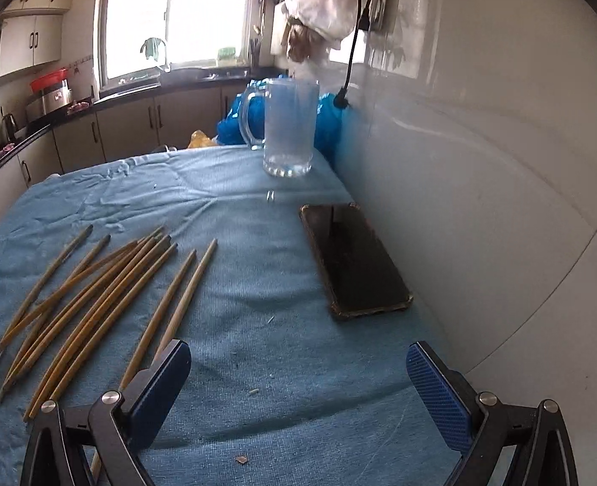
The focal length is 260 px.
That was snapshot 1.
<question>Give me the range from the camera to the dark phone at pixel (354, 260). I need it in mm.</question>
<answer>252</answer>
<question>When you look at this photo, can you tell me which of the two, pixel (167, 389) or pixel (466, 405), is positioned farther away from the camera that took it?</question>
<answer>pixel (167, 389)</answer>
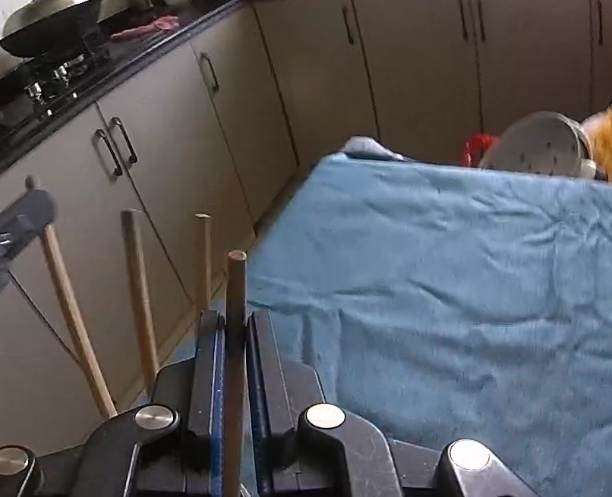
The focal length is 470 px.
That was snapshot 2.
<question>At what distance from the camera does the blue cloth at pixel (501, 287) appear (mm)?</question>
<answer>370</answer>
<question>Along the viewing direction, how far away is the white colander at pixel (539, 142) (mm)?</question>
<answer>752</answer>
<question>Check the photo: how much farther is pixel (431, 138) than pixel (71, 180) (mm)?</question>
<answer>605</answer>
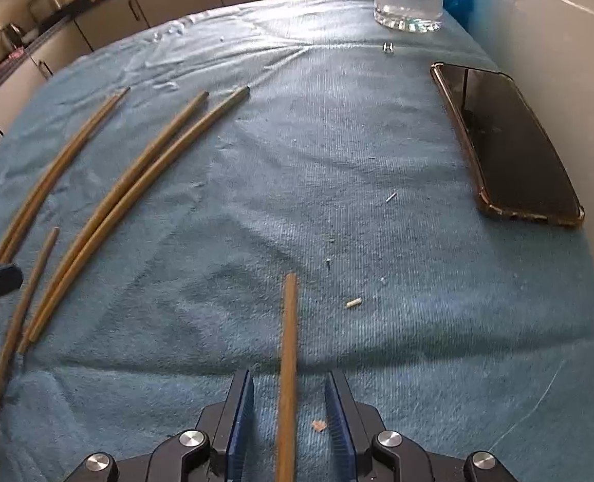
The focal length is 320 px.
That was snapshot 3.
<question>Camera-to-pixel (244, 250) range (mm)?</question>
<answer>157</answer>
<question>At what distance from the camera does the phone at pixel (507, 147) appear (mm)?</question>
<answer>166</answer>
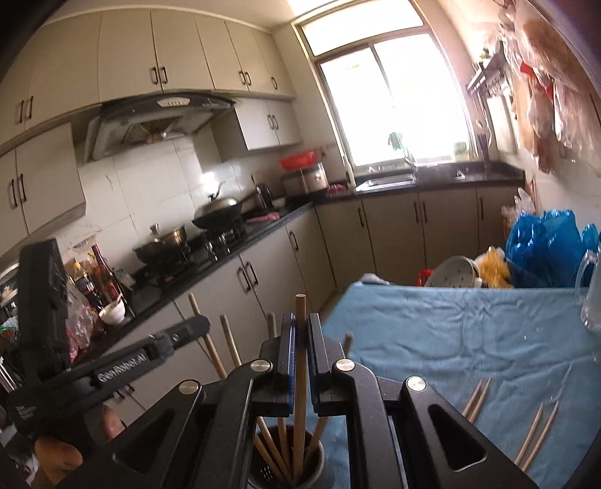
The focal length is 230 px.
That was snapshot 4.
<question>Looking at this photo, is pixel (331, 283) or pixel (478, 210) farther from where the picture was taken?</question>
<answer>pixel (331, 283)</answer>
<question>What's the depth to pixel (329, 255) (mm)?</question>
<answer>1741</answer>
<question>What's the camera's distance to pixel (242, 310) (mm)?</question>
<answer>1078</answer>
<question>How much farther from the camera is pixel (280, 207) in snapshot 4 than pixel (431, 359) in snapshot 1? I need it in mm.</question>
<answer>1589</answer>
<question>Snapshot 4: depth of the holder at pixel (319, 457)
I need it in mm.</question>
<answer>152</answer>
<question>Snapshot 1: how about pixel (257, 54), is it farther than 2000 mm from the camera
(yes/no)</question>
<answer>no</answer>
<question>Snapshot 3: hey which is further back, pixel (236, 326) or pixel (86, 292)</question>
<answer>pixel (86, 292)</answer>
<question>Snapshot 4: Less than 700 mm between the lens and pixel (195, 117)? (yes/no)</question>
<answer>no</answer>
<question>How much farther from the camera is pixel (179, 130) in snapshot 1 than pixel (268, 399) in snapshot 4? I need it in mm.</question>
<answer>1154</answer>
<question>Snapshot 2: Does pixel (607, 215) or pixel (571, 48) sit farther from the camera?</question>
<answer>pixel (571, 48)</answer>
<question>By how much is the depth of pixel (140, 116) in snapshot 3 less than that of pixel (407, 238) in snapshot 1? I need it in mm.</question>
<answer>168</answer>
